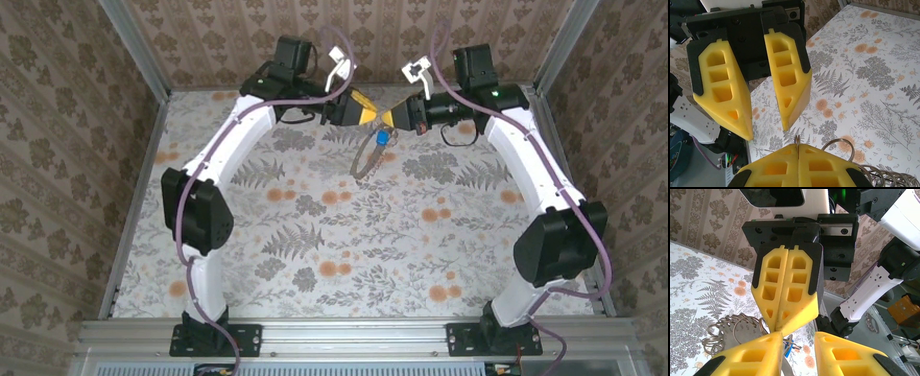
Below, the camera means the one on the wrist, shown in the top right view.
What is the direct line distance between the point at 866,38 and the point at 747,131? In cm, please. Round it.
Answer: 56 cm
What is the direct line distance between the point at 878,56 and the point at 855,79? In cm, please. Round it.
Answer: 10 cm
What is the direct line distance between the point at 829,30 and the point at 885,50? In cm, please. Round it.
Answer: 29 cm
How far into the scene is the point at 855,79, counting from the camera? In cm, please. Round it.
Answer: 47 cm
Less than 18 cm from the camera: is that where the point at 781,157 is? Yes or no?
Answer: Yes
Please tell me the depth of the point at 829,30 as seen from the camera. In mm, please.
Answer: 680 mm
